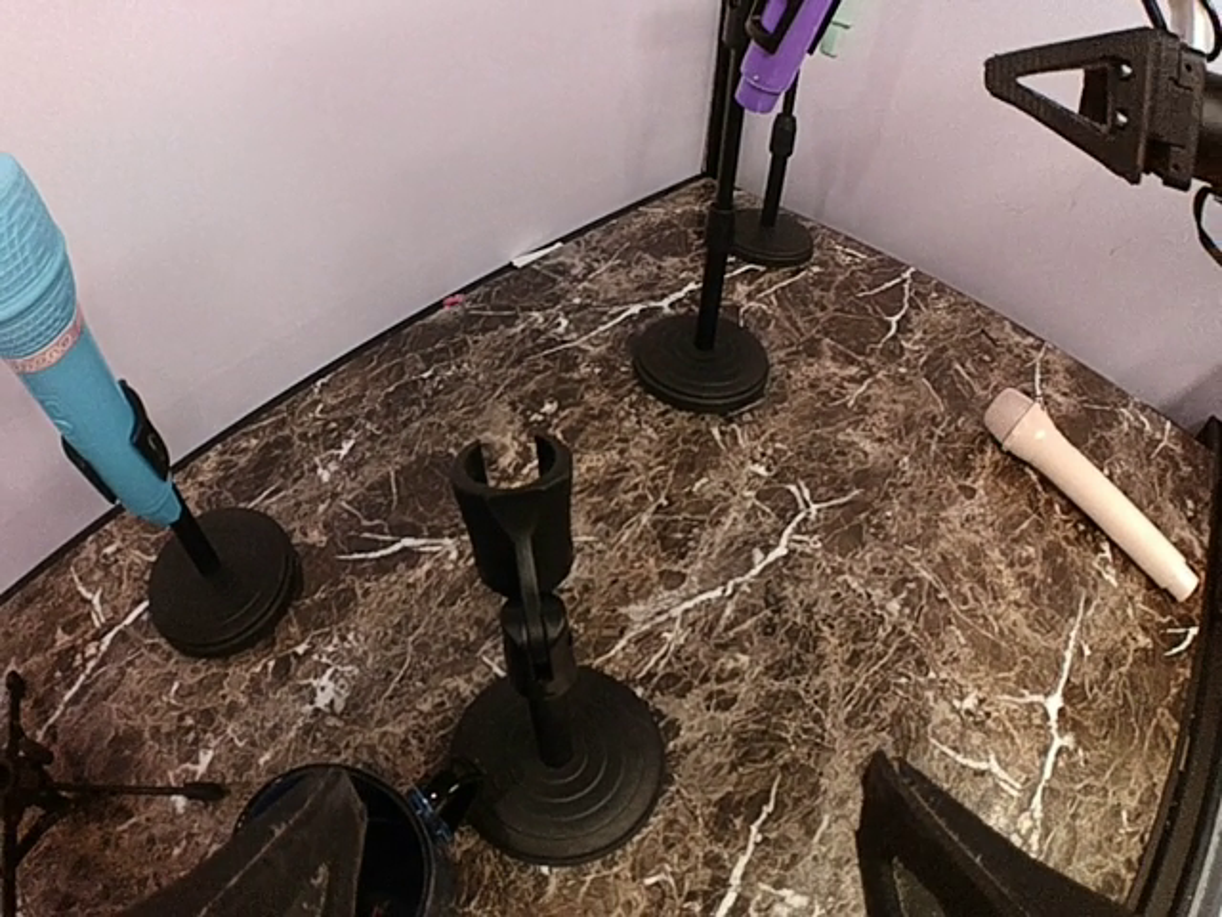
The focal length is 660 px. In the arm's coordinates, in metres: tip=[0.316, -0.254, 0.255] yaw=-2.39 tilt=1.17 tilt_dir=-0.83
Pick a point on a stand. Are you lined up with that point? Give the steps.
Stand: pixel (562, 740)
Where the gripper would land if it went straight down: (597, 912)
Gap right in the picture ≈ -0.016 m
Gap up in the picture ≈ 0.077 m
Picture right, in the arm's axes = (cos(yaw), sin(yaw)) = (cos(-2.39), sin(-2.39)) = (-0.731, -0.683)
Picture up, in the arm's axes = (-sin(yaw), cos(yaw)) = (0.683, -0.731)
Move = gap right × picture right + gap up × picture up = -0.016 × (-0.731, -0.683) + 0.077 × (0.683, -0.731) = (0.064, -0.045) m
Target = tip + move = (0.316, -0.254) + (0.064, -0.045) = (0.380, -0.299) m
Distance to move = √(0.064² + (-0.045)²) = 0.078 m
Lined up (within 0.02 m)? 0.078 ≥ 0.02, so no
